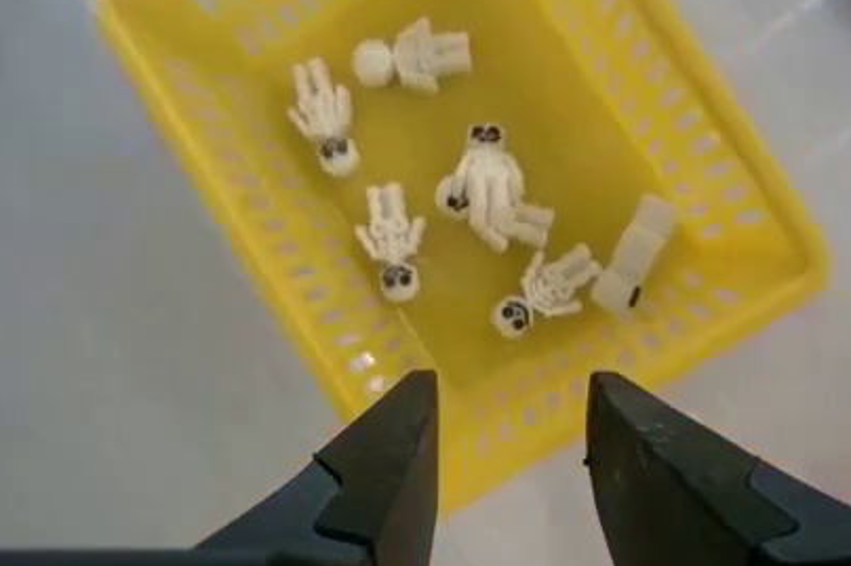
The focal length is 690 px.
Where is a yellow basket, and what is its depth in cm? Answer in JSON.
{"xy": [215, 152], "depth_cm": 17.0}
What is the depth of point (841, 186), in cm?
20.2
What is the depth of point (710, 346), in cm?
15.1
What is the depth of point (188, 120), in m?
0.166
